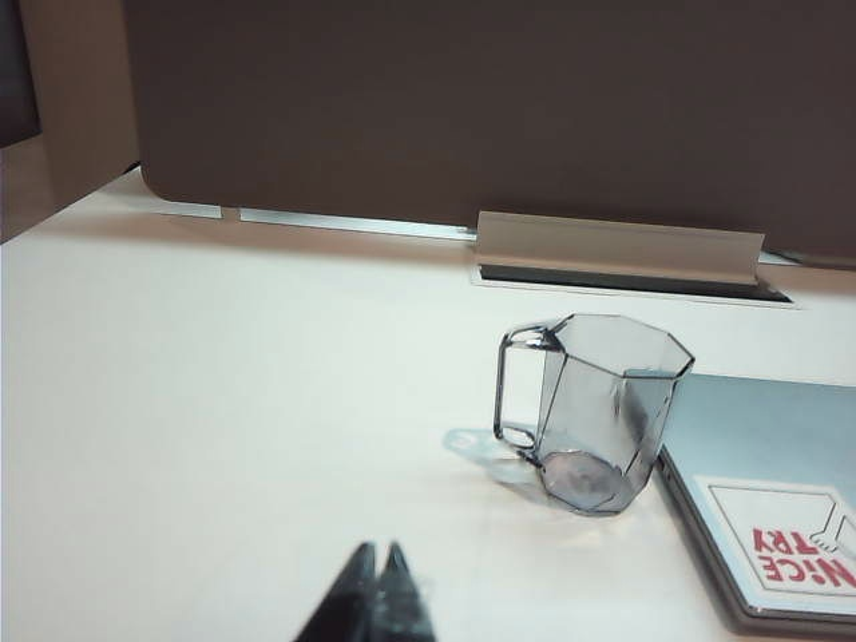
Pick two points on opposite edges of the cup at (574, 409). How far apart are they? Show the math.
Actual size ≈ 11.5 cm
Opposite edges: (544, 489), (610, 316)
Apparent size = √((610 − 544)² + (489 − 316)²) = 185 px
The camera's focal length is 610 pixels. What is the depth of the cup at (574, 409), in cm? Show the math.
Distance = focal length × actual size / apparent size = 610 × 11.5 / 185 = 37.9 cm
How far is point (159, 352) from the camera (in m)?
0.49
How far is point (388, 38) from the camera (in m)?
0.68
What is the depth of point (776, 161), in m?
0.76
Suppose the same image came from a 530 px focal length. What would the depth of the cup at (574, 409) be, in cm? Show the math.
Distance = focal length × actual size / apparent size = 530 × 11.5 / 185 = 32.9 cm
